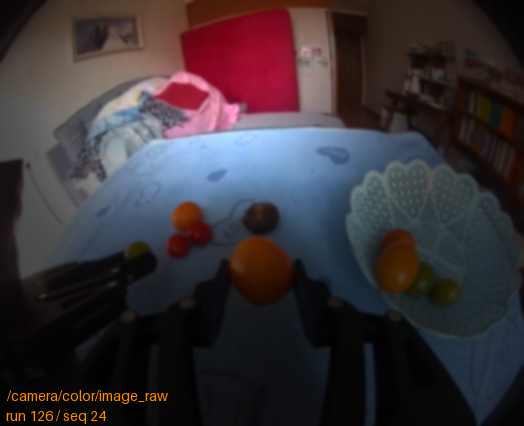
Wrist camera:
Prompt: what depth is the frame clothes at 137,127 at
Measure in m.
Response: 0.885 meters

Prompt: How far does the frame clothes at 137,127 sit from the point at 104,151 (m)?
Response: 0.228 meters

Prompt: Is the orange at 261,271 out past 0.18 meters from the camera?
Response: No

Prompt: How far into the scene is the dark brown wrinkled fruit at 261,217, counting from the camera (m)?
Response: 0.218 meters

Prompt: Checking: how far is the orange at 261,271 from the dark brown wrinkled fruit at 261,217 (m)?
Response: 0.120 meters

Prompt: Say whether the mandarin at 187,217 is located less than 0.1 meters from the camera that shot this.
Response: No

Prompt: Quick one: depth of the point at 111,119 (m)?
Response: 0.861 meters

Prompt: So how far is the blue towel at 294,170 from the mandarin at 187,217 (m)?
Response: 0.185 meters

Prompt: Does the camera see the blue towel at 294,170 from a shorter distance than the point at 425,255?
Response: No

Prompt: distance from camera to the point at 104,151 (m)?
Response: 0.804 meters

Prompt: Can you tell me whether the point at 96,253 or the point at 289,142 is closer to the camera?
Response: The point at 96,253

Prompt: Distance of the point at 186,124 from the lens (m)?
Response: 1.203 meters

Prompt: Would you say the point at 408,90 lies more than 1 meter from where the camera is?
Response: Yes

